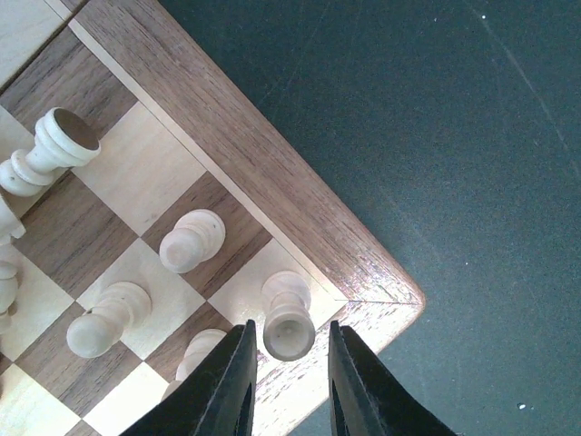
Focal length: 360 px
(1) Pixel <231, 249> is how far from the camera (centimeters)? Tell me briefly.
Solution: The camera's distance to pixel <231, 249> comes out to 11.5 cm.
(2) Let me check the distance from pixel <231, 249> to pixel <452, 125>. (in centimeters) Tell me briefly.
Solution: distance from pixel <231, 249> to pixel <452, 125> is roughly 9.6 cm
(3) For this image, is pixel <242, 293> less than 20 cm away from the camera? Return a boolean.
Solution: true
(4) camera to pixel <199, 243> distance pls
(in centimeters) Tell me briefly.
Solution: The picture puts pixel <199, 243> at a depth of 8.9 cm.
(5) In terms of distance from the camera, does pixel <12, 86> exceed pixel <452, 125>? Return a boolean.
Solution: false
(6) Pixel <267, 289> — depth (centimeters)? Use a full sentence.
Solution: Relative to the camera, pixel <267, 289> sits at a depth of 11.1 cm.
